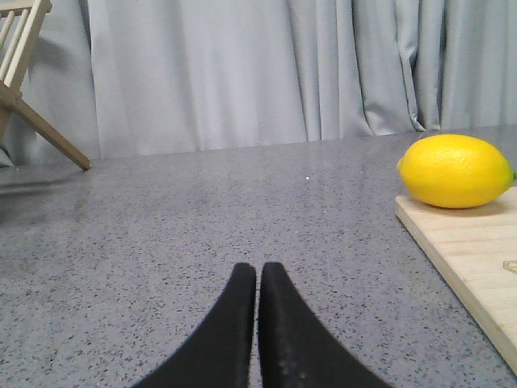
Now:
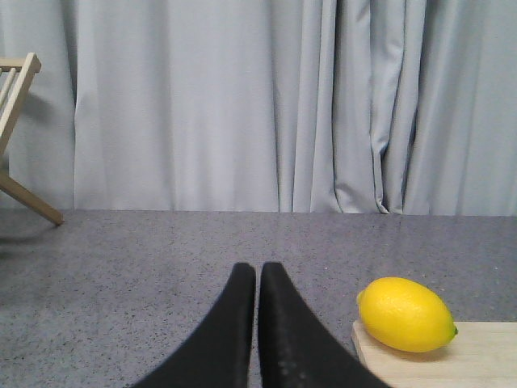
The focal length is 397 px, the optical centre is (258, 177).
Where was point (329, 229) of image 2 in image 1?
[362, 147]
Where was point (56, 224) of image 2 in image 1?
[83, 168]
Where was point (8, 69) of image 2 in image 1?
[20, 11]
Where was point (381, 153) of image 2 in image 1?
[411, 62]
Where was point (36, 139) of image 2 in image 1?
[57, 88]
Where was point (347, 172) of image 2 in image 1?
[376, 90]
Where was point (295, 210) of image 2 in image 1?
[324, 138]
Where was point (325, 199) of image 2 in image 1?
[355, 122]
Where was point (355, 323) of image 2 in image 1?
[398, 197]
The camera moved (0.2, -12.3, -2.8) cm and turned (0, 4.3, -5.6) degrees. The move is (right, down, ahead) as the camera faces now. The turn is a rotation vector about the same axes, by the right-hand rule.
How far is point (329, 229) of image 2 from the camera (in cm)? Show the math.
In image 1: (362, 147)
Lens distortion: small
With the camera's turn undone = (362, 147) rotated by (0, -4.3, 5.6) degrees = (333, 156)
Disparity in y = 156 - 229 = -73 px
Pixels from centre = 156 - 177 = -21 px
Depth = (focal length * move down - pixels from centre * move ahead) / disparity = (397 * (-12.3) - (-21) * (-2.8)) / (-73) = (-4883.1 - 58.8) / (-73) = -4941.9 / (-73) = 67.7 cm
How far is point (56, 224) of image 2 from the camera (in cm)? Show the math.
In image 1: (83, 168)
Lens distortion: small
With the camera's turn undone = (83, 168) rotated by (0, -4.3, 5.6) degrees = (48, 149)
Disparity in y = 149 - 224 = -75 px
Pixels from centre = 149 - 177 = -28 px
Depth = (focal length * move down - pixels from centre * move ahead) / disparity = (397 * (-12.3) - (-28) * (-2.8)) / (-75) = (-4883.1 - 78.4) / (-75) = -4961.5 / (-75) = 66.2 cm
